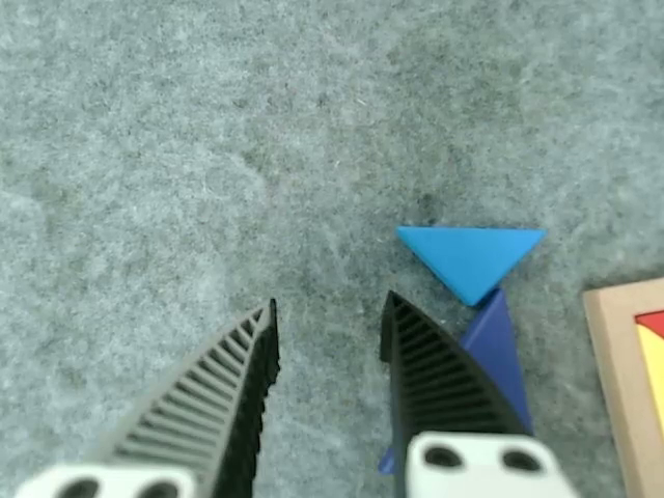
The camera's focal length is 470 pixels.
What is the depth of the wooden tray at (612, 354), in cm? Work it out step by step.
True size ≈ 6.0 cm
Opposite edges: (623, 284), (623, 476)
Apparent size = 476 − 284 = 192 px
Depth = focal length × true size ÷ apparent size = 470 × 6.0 ÷ 192 = 14.7 cm
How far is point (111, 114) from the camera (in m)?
0.165
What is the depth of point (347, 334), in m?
0.152
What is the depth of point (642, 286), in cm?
14.9
